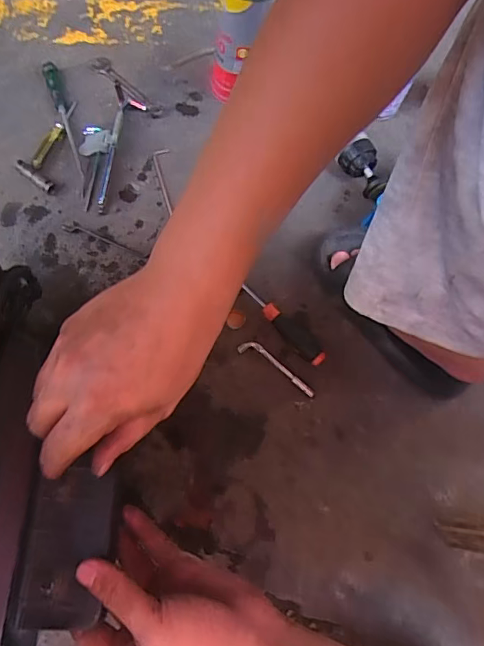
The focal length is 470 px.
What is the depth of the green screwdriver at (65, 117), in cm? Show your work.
Edges: (44, 63), (84, 187)
True size across the line of sight ≈ 21.6 cm
Size in pixels = √((84 − 44)² + (187 − 63)²) = 130 px
Distance = focal length × true size ÷ size in pixels = 470 × 21.6 ÷ 130 = 78.1 cm
